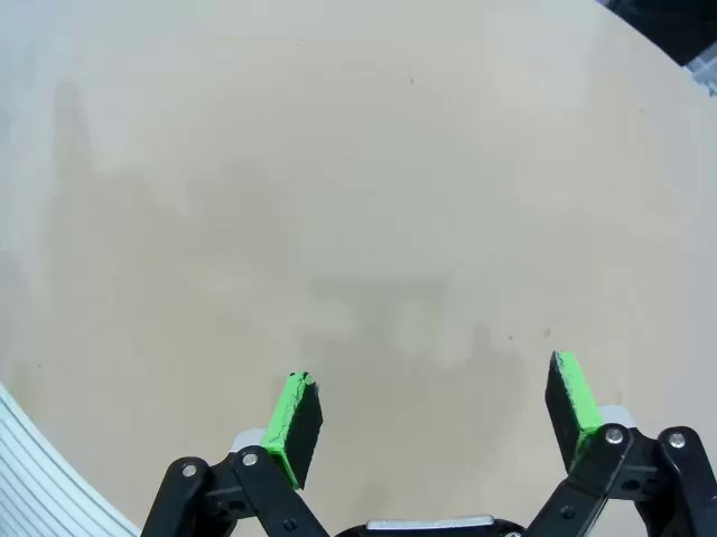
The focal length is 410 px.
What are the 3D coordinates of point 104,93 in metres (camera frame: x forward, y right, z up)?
(0.291, -0.221, 0.167)

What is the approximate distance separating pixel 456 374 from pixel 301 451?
154 mm

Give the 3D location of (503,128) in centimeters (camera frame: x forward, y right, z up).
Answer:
(26.6, 10.8, 11.0)

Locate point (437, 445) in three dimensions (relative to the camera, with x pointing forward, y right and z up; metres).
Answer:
(0.234, 0.052, -0.102)

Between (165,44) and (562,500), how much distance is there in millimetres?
405

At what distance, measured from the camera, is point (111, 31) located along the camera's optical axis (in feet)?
1.007

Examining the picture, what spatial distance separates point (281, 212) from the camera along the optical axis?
26.3 cm

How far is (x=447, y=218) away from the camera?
0.257 metres

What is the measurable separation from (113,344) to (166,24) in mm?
291

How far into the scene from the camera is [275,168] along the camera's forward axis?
10.55 inches

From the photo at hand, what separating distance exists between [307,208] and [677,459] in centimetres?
24.0

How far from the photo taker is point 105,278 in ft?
0.846

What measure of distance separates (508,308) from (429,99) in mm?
157

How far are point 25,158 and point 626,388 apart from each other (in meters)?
0.530

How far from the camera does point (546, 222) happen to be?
0.253 m

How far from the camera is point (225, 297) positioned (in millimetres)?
253

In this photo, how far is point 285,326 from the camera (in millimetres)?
249

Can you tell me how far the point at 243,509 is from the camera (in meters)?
0.089
